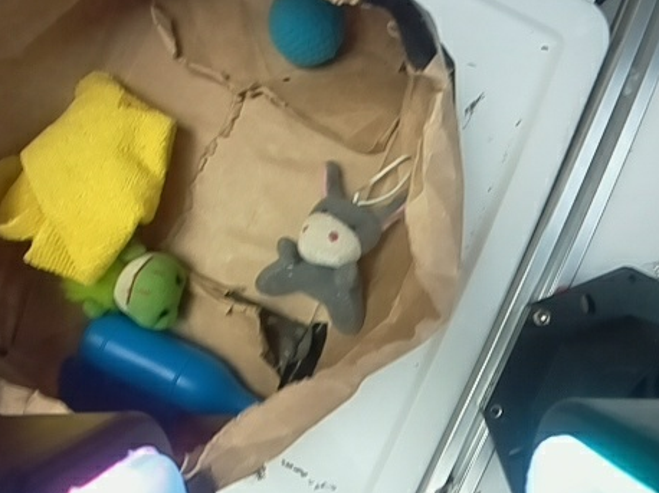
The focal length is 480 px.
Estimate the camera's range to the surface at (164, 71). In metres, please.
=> 0.271
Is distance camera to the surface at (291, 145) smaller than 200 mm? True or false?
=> false
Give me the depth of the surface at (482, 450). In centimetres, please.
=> 26.9
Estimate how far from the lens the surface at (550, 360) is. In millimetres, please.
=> 257
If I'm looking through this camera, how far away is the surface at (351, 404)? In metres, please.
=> 0.272
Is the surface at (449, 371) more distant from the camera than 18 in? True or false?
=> false
